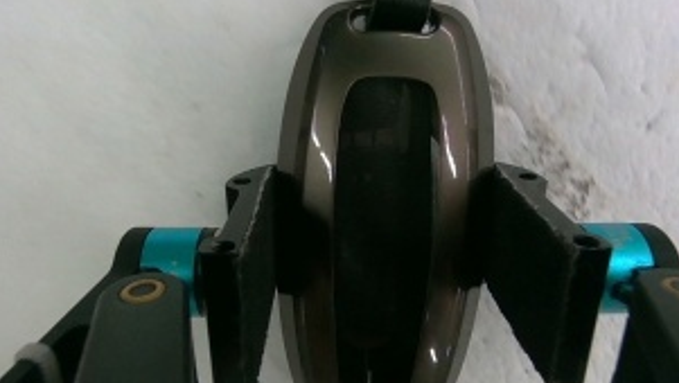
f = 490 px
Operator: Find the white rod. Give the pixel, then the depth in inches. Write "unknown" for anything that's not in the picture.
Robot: unknown
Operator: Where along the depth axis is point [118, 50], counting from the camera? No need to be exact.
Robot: 4 inches.
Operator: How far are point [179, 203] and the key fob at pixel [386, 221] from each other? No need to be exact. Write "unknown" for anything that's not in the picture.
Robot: 2 inches.
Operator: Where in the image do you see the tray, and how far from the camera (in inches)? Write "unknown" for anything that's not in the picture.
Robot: unknown
